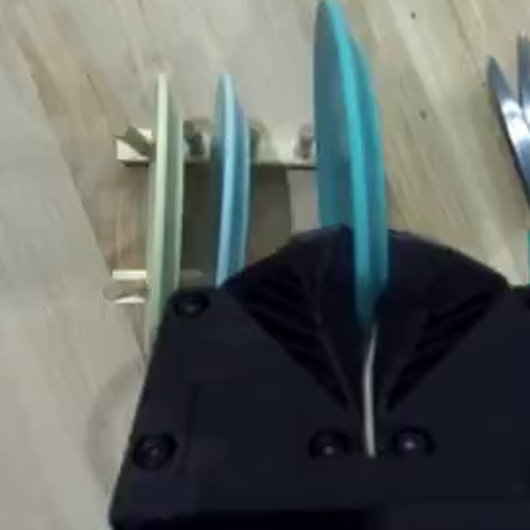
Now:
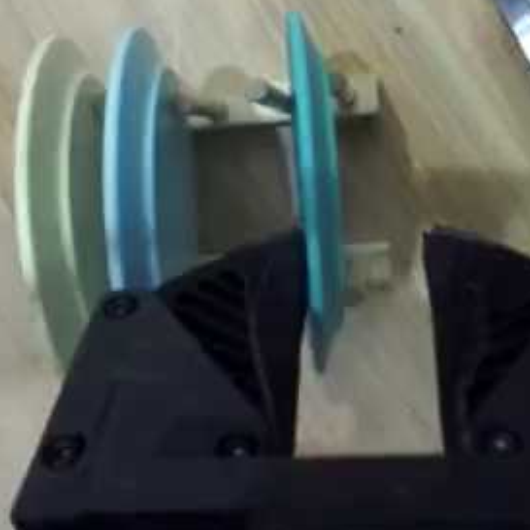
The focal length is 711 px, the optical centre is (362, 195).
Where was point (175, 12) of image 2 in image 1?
[255, 61]
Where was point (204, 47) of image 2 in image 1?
[272, 93]
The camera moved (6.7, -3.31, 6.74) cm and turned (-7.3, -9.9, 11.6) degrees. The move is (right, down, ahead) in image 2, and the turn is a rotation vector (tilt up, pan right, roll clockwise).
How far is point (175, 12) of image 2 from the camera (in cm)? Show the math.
Same point in image 1: (255, 61)
Lens distortion: small
With the camera's turn undone = (255, 61) rotated by (7.3, 9.9, -11.6) degrees = (342, -20)
Parallax in x = 342 - 175 = 167 px
Pixels from centre = 342 - 362 = -20 px
Depth = (focal length * move right - pixels from centre * move ahead) / parallax = (711 * 6.7 - (-20) * 6.74) / 167 = (4763.7 - (-134.8)) / 167 = 4898.5 / 167 = 29.3 cm
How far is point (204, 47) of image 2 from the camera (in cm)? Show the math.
Same point in image 1: (272, 93)
Lens distortion: small
With the camera's turn undone = (272, 93) rotated by (7.3, 9.9, -11.6) degrees = (366, 8)
Parallax in x = 366 - 204 = 162 px
Pixels from centre = 366 - 362 = 4 px
Depth = (focal length * move right - pixels from centre * move ahead) / parallax = (711 * 6.7 - 4 * 6.74) / 162 = (4763.7 - 26.96) / 162 = 4736.74 / 162 = 29.2 cm
